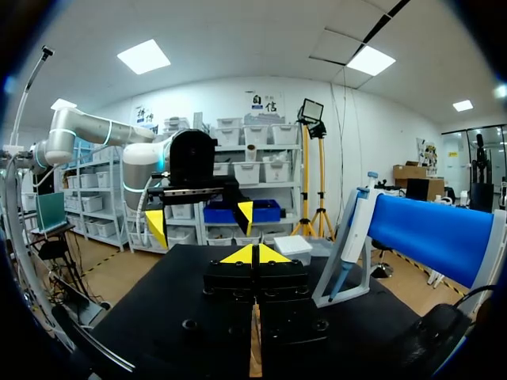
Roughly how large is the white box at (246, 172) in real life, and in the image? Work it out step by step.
Physical span ≈ 25.6 cm
Endpoints: (234, 172), (259, 172)
Span in pixels = 259 - 234 = 25 px
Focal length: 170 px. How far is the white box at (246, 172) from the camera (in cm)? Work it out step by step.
Distance from the camera = focal length * physical span / span in pixels = 170 * 25.6 / 25 = 174.1 cm
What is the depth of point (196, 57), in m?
1.608
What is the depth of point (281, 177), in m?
1.826
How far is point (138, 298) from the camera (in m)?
0.278
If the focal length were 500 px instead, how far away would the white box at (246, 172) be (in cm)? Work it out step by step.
Distance from the camera = focal length * physical span / span in pixels = 500 * 25.6 / 25 = 512.0 cm
